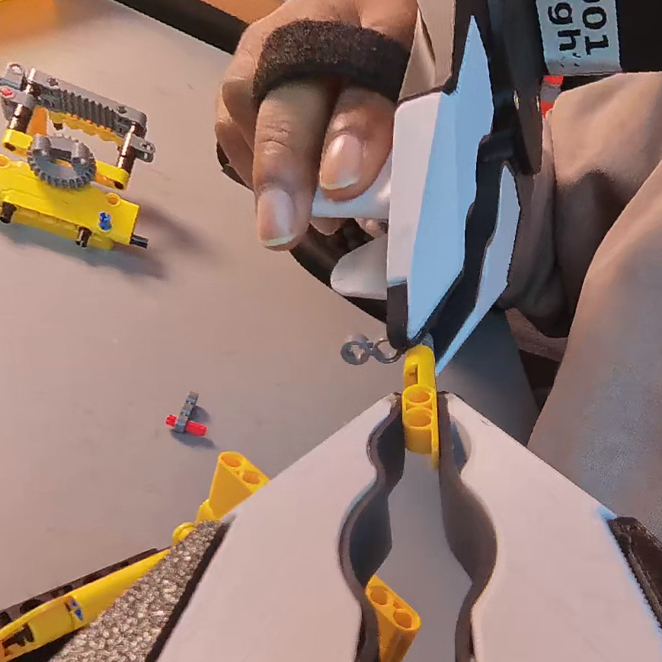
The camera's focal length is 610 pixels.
the surface at (57, 107) camera depth: 384 millimeters
depth at the surface at (506, 441): 111 millimeters
true distance the surface at (506, 441) to the surface at (57, 107): 346 millimeters
shallower of the surface at (248, 49) and the surface at (36, 312): The surface at (248, 49)
